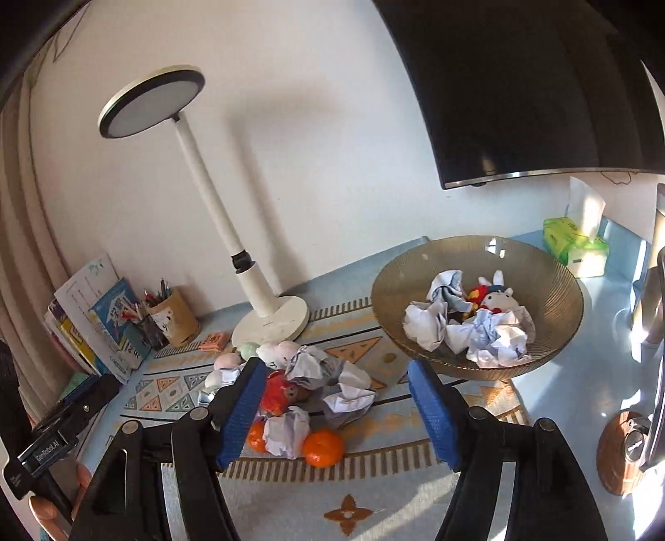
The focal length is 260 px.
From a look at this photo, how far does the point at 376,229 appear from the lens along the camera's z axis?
46.9cm

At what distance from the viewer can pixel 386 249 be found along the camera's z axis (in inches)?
19.28

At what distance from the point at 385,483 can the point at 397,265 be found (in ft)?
0.929

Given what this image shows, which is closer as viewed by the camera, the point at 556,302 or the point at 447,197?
the point at 556,302

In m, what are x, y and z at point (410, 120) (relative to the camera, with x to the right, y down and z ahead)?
(0.130, -0.302, 0.356)

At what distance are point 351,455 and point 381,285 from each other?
0.697ft

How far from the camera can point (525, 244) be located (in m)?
0.299

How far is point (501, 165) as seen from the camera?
29.3cm

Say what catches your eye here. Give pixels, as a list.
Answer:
- table [603, 333]

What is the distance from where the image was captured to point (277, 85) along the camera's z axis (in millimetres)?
326

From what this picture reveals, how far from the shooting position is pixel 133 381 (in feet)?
1.536

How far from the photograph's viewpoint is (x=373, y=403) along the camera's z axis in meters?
0.272

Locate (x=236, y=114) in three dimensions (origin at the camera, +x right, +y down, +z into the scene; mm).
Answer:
(-179, -327, 353)

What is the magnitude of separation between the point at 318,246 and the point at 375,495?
1.389ft

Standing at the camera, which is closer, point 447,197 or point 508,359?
point 508,359

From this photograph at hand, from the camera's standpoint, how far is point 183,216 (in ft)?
1.504

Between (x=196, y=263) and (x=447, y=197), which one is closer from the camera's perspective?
(x=447, y=197)

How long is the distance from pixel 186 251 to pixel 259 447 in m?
0.450
